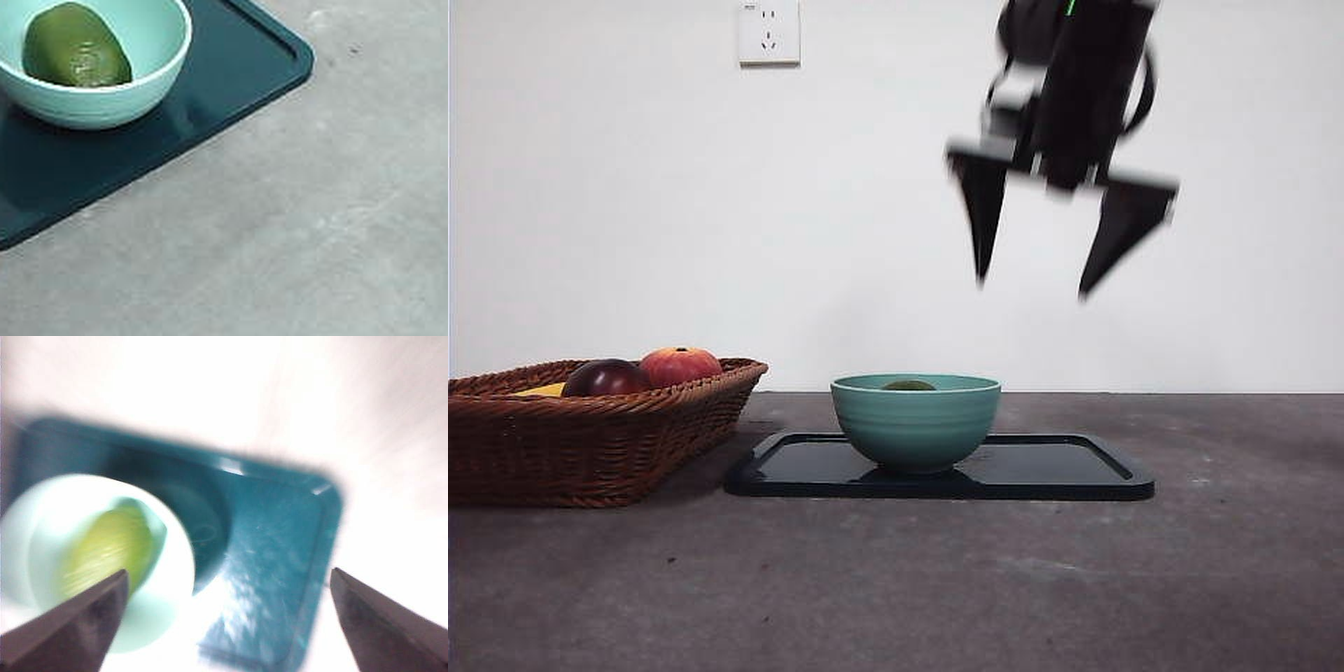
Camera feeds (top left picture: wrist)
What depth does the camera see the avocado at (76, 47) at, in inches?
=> 20.2 in
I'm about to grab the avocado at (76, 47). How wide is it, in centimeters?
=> 5.7 cm
